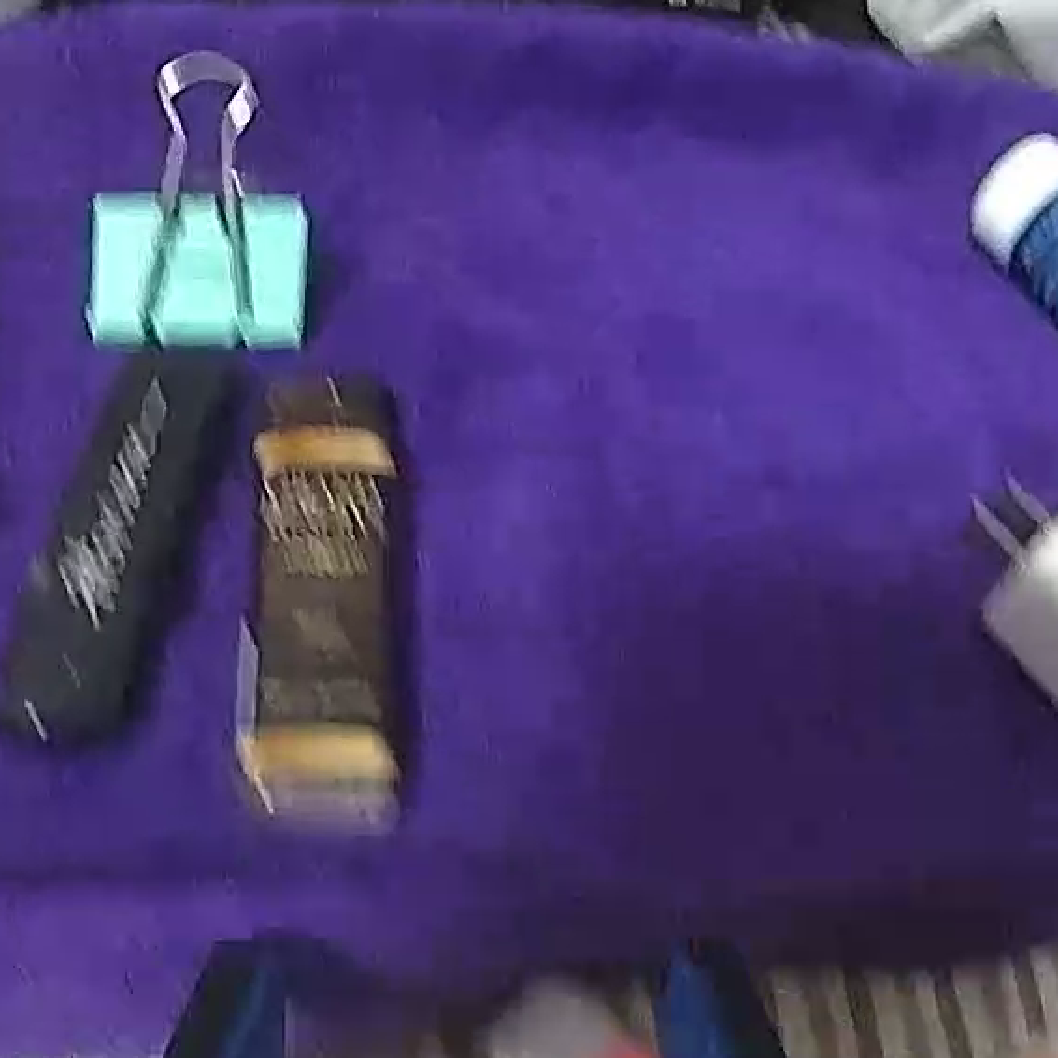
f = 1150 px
Which way should I slide the crop box to centre the dark Grand Reserve lighter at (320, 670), left or right? Answer: left
If pixel rows were numbered from the bottom of the photo upward, which of the dark Grand Reserve lighter or the teal binder clip would sit on a lower-numbered row? Answer: the dark Grand Reserve lighter
Hit the dark Grand Reserve lighter sideways toward the farthest side edge of the frame. Which way is that, right or left? Answer: right
Poking the teal binder clip so it moves toward the image's vertical centre line: left or right side? Answer: left
